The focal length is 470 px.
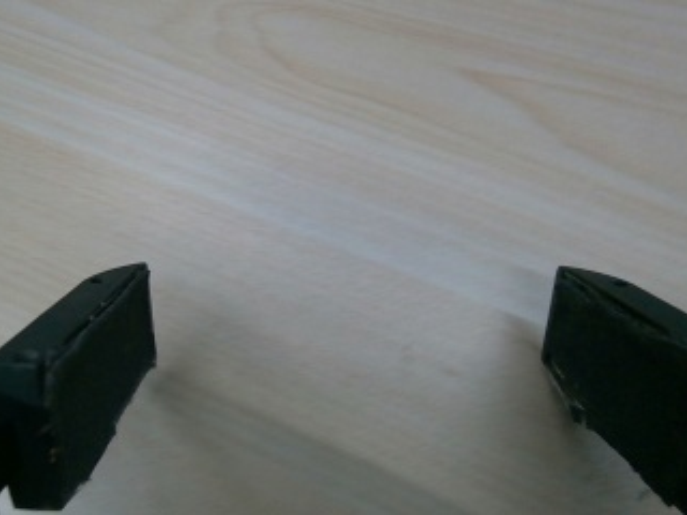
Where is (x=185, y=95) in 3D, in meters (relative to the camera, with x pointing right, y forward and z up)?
(-0.048, 0.139, 0.050)

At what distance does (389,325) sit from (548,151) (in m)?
0.068

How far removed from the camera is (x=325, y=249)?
4.61 inches

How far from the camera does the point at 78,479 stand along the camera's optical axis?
6.1cm

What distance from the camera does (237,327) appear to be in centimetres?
10.8

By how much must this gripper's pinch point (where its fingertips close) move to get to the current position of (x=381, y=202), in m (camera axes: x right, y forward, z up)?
(0.010, 0.011, 0.021)

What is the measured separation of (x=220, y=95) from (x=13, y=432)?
11.0cm

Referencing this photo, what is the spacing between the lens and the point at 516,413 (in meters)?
0.101

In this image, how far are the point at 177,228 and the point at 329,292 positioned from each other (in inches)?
1.71

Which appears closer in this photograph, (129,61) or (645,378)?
(645,378)

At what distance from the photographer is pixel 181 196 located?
12.3cm

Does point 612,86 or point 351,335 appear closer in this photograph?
point 351,335

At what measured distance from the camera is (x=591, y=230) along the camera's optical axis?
122 mm

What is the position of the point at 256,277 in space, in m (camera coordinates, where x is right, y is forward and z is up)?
(-0.021, 0.113, -0.005)

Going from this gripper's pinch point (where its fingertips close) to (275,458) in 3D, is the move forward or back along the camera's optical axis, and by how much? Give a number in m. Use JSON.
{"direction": "back", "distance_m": 0.017}

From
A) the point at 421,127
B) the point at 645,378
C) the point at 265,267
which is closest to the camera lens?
the point at 645,378

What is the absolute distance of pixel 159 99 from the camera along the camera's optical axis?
13.8cm

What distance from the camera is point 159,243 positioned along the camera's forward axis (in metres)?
0.117

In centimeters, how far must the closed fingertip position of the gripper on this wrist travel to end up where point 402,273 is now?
1.5

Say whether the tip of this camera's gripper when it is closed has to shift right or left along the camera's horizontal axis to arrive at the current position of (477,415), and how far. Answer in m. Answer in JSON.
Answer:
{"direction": "right", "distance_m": 0.028}

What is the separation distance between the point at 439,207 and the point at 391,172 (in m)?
0.016

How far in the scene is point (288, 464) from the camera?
3.75 inches

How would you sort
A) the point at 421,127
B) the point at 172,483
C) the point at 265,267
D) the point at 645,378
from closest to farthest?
1. the point at 645,378
2. the point at 172,483
3. the point at 265,267
4. the point at 421,127

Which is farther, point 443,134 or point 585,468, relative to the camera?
point 443,134

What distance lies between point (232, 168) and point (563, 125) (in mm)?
94

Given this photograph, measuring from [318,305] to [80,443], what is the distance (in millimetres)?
60

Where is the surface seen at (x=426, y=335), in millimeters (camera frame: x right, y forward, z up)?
(19, 108, -18)
